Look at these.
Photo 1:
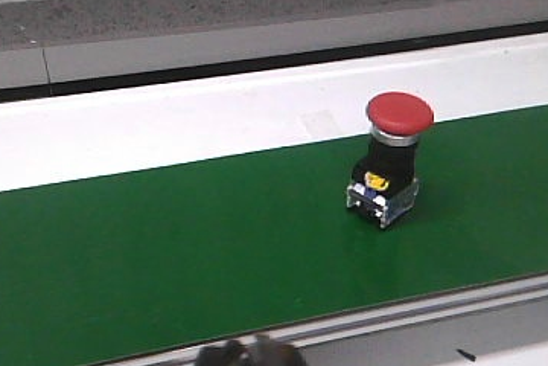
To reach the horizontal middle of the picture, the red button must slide left.
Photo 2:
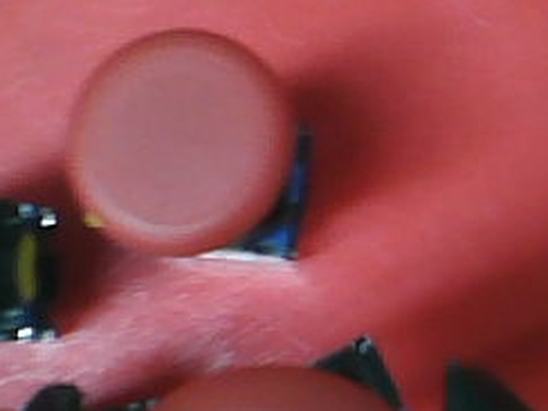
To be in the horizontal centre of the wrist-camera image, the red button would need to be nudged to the right.
